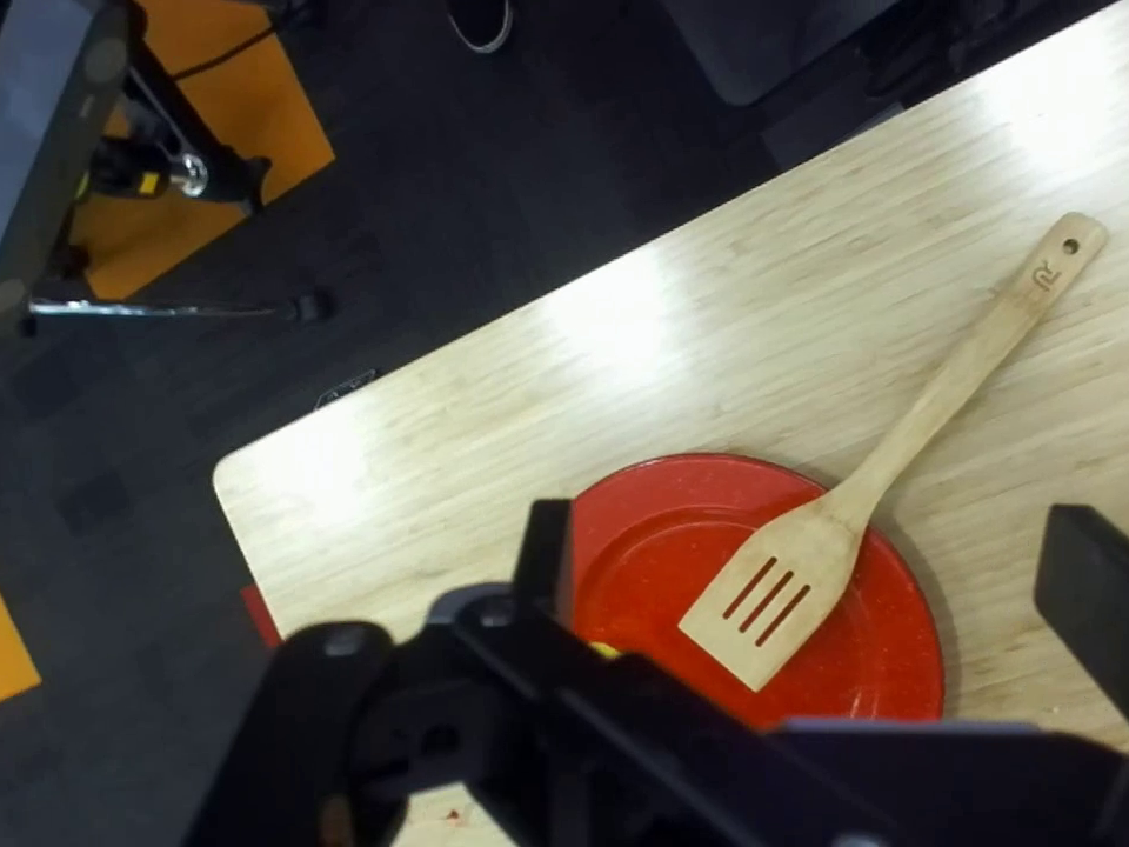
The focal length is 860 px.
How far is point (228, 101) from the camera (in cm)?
155.6
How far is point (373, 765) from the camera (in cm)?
10.0
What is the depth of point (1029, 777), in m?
0.089
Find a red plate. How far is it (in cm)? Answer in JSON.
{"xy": [670, 513], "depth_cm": 50.6}
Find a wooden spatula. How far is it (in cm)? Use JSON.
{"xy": [765, 604], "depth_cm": 47.8}
